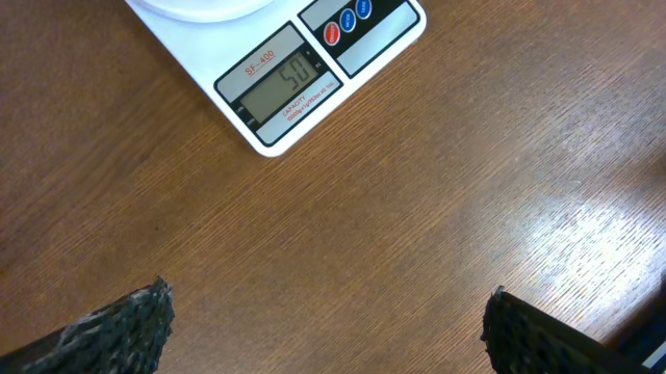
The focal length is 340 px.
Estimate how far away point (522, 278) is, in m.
0.242
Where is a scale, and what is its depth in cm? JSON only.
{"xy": [281, 56], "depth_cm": 22.5}
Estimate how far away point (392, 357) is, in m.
0.235
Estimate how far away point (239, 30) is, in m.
0.222
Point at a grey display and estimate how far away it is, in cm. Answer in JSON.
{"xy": [287, 79], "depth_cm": 22.7}
